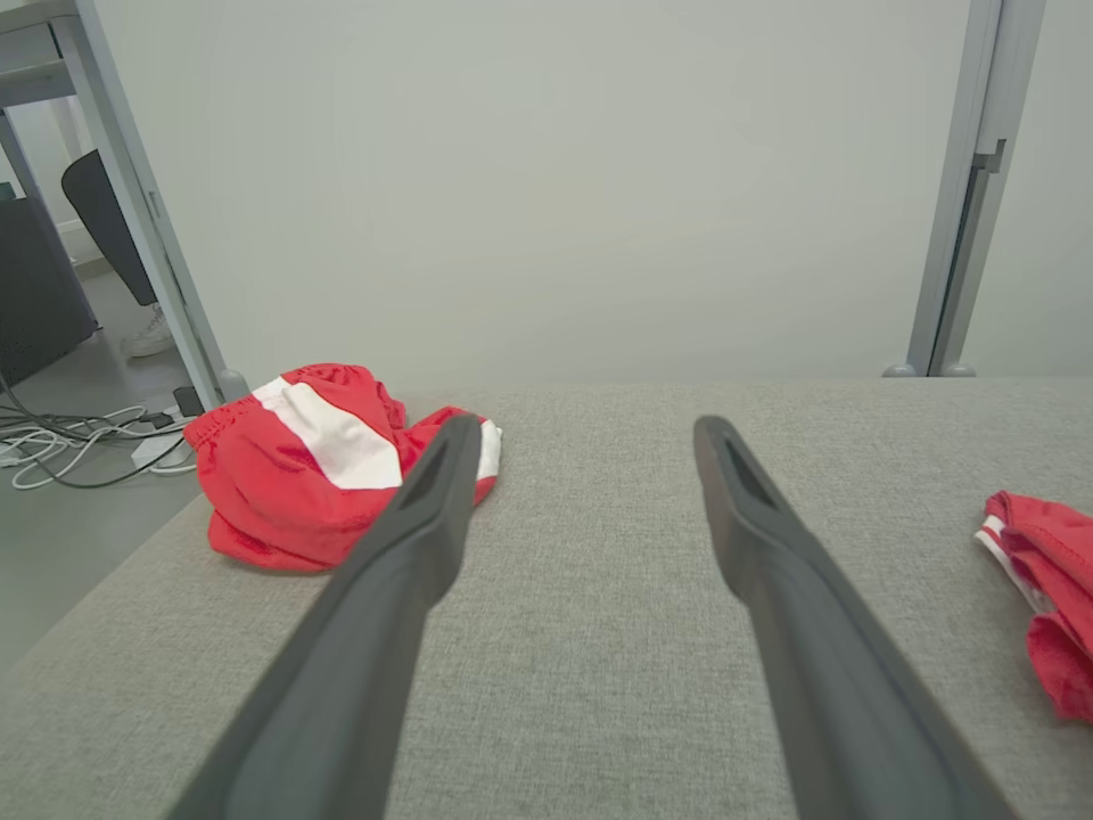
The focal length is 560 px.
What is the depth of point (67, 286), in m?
1.609
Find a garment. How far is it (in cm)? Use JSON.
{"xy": [309, 448], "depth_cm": 29.1}
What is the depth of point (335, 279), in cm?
74.8
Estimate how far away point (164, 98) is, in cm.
65.6
